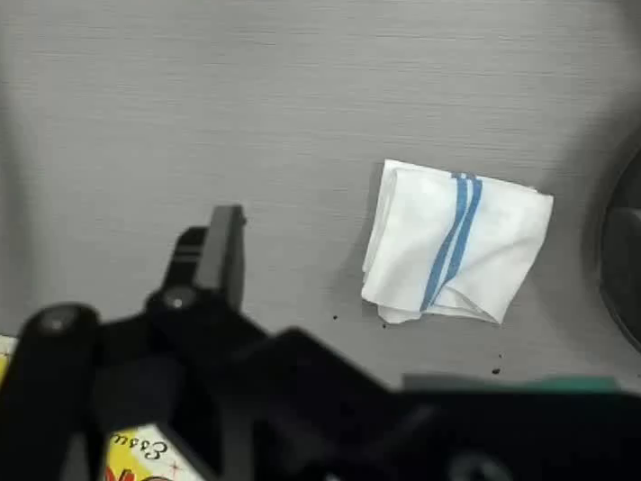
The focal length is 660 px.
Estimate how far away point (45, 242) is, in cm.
82.7
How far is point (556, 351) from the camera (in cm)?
69.0
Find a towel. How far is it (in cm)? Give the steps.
Pixel: (459, 222)
Edges: (370, 236), (528, 269)
Span in the image = sqrt((528 - 370)^2 + (269 - 236)^2) = 161 px
True span ≈ 16.2 cm
Depth = focal length * true span / span in the image = 660 * 16.2 / 161 = 66.4 cm
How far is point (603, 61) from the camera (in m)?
0.60
